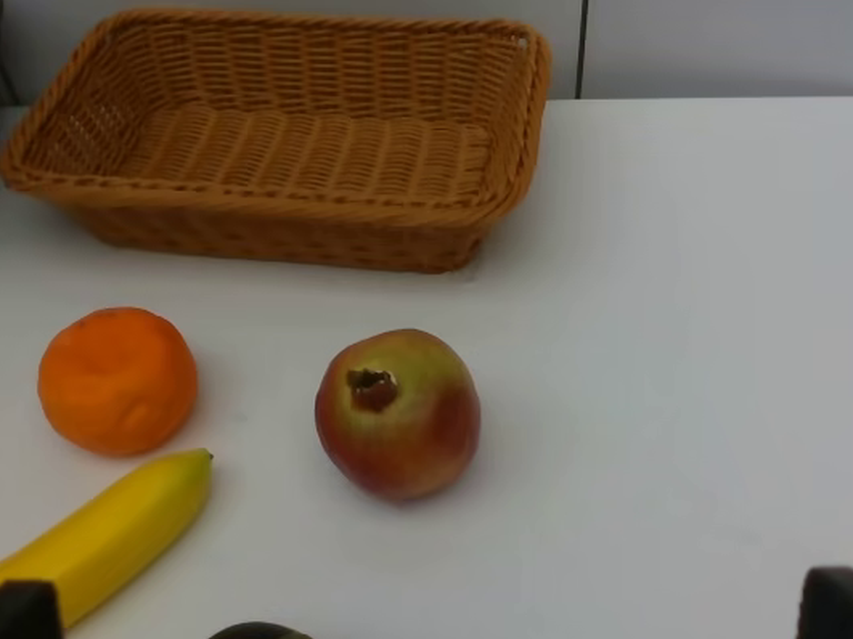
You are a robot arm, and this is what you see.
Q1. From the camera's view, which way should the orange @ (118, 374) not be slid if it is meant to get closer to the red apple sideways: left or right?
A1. Left

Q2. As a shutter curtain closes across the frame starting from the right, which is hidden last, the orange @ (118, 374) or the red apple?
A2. The orange

